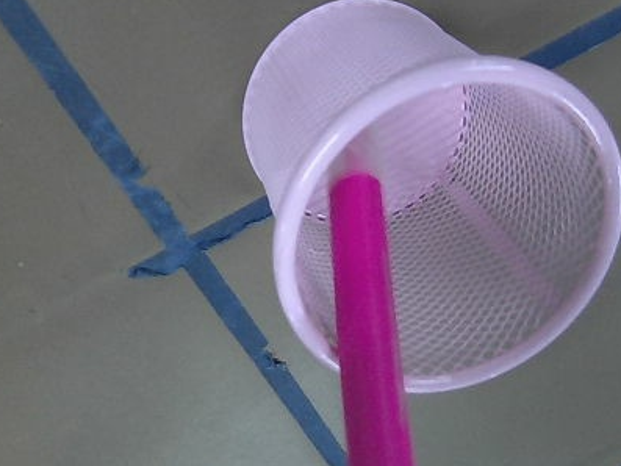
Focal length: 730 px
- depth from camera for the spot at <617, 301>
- 12.9 in.
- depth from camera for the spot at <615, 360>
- 13.6 in.
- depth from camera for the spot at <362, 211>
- 7.9 in.
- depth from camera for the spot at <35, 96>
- 9.3 in.
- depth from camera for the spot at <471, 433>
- 13.7 in.
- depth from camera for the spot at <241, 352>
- 11.7 in.
